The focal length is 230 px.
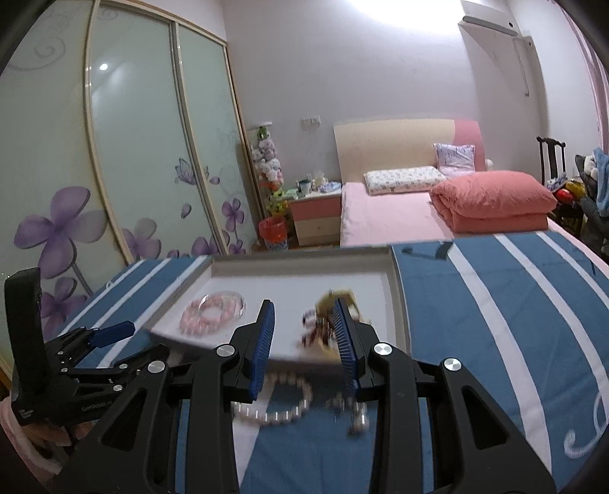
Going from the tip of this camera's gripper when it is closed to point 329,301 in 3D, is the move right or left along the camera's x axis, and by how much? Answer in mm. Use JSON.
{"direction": "right", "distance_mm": 27}

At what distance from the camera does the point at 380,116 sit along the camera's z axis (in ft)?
6.003

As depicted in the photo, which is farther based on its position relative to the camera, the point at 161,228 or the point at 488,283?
the point at 161,228

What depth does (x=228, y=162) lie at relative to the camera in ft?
6.121

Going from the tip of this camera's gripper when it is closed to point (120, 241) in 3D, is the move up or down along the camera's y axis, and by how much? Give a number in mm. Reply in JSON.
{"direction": "up", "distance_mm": 58}

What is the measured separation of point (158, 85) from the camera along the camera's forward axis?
1.009 meters

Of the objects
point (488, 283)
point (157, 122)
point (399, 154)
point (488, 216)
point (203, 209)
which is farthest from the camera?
point (399, 154)

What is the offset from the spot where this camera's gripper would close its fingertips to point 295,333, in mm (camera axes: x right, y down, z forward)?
(-12, 66, 133)

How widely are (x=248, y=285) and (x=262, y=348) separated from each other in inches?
11.72

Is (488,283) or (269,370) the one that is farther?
(488,283)

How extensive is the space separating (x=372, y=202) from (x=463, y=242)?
4.068 feet

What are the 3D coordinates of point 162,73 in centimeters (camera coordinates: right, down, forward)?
(-93.5, -114.6, 101.1)

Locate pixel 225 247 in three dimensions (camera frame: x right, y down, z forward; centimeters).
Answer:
(-60.4, 0.6, 174.1)

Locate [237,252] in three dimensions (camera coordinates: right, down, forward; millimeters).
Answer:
(-563, 52, 1931)

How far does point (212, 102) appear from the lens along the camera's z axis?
1.598m

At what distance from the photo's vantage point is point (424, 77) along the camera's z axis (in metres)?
1.554

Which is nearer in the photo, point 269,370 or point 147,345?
point 269,370

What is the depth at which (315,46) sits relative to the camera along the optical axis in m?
1.613

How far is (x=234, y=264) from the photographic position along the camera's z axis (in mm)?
415

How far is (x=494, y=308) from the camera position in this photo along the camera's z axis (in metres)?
0.213

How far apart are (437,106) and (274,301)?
7.589 ft

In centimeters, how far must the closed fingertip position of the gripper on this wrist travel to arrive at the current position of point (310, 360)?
8.4

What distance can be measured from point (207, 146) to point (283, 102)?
35.16 inches

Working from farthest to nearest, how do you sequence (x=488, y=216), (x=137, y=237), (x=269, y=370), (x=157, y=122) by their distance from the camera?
(x=157, y=122)
(x=137, y=237)
(x=488, y=216)
(x=269, y=370)

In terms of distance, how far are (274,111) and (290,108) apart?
0.160 m

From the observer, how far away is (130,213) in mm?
927

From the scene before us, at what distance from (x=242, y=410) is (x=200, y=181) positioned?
5.270 feet
